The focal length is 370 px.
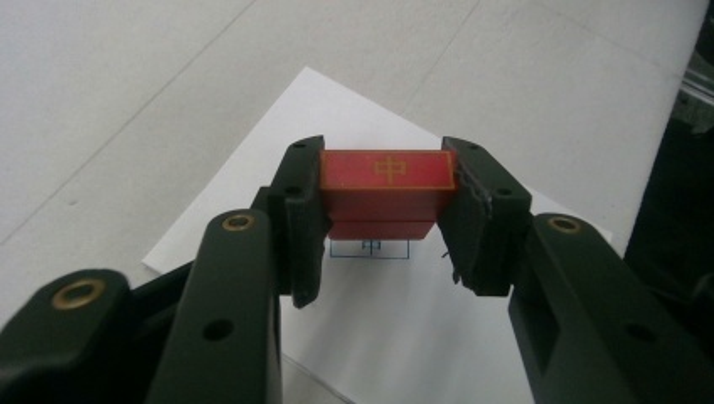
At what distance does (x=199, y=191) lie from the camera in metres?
0.141

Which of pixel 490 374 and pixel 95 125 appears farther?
pixel 95 125

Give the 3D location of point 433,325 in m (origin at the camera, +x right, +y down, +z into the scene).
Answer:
(0.028, 0.045, 0.130)

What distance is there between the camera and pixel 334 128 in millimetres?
155

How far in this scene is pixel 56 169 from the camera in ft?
0.461

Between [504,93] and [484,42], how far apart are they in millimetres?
30

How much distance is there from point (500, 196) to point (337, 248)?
7.3cm

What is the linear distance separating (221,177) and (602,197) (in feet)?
0.520

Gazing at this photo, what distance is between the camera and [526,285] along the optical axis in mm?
77

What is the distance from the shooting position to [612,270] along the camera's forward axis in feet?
0.207

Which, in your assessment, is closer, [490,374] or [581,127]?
[490,374]

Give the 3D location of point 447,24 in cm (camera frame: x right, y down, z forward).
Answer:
(4.6, -8.9, 18.2)

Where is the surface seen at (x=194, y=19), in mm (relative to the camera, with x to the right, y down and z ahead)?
(-76, -86, 171)

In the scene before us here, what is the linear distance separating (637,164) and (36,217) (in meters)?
0.247

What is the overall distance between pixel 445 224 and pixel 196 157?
0.335 ft

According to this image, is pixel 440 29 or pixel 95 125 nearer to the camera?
pixel 95 125

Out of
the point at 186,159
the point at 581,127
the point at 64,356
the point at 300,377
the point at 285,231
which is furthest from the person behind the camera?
the point at 581,127

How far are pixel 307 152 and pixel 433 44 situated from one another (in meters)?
0.113

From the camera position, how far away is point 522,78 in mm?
173

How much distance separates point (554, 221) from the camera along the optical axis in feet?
0.253

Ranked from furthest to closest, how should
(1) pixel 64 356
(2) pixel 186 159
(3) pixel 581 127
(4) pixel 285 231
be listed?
(3) pixel 581 127 > (2) pixel 186 159 > (4) pixel 285 231 > (1) pixel 64 356

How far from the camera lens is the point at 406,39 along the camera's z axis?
17.6 cm

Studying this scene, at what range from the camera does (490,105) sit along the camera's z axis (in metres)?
0.166
